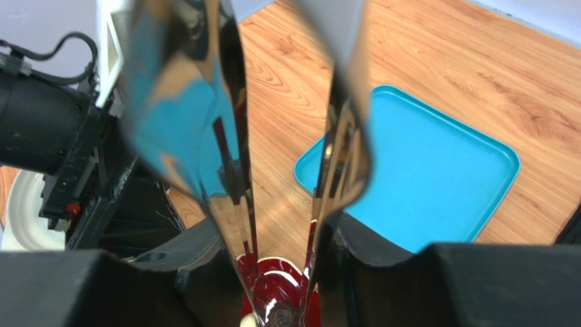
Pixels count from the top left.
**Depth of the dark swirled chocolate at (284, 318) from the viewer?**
28.7cm

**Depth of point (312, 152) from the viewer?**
37.9cm

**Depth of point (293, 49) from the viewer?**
48.0cm

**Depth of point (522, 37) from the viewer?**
46.3cm

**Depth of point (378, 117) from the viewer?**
40.1cm

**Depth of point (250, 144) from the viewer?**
39.6cm

